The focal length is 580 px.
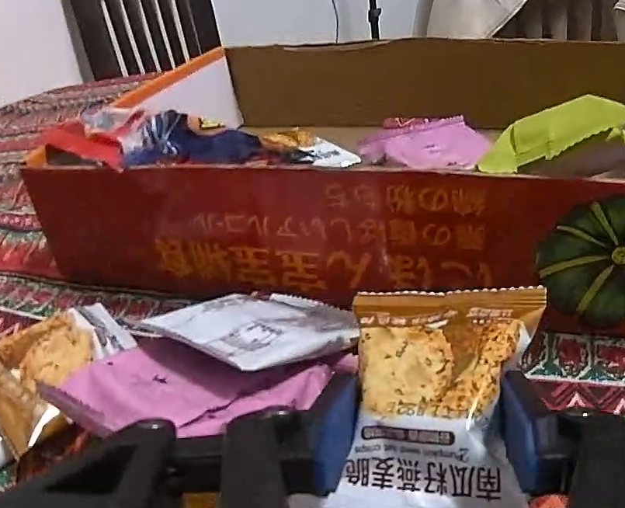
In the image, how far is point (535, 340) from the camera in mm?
211

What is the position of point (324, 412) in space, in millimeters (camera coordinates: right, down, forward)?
(2, 30, 107)

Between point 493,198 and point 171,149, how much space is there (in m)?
0.153

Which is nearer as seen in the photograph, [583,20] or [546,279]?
[546,279]

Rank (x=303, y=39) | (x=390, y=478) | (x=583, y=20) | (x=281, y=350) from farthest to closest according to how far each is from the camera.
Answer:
(x=303, y=39), (x=583, y=20), (x=281, y=350), (x=390, y=478)

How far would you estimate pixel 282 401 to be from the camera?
17.9cm

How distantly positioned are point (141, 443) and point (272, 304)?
0.149 meters

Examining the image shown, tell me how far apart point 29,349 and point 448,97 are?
321 mm

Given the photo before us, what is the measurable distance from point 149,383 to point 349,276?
0.306ft

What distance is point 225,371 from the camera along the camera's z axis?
0.190 metres

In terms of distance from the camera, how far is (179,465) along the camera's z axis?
9.1 cm

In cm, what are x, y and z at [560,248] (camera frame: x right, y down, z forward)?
(8.6, -0.2, 18.9)

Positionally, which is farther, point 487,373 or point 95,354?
point 95,354

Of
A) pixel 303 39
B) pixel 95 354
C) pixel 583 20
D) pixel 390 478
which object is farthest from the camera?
pixel 303 39

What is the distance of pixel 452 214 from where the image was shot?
0.647 feet

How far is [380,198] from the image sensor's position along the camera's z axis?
0.669 feet

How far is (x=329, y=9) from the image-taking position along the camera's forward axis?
5.612 feet

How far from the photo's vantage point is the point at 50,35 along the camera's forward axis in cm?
83.4

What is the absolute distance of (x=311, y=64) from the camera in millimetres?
428

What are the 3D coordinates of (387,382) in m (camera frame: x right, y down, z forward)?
(0.018, 0.032, 0.140)

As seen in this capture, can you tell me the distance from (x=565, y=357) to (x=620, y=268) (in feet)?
0.133

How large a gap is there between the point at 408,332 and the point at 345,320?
7.9 centimetres

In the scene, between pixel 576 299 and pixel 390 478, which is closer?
pixel 390 478
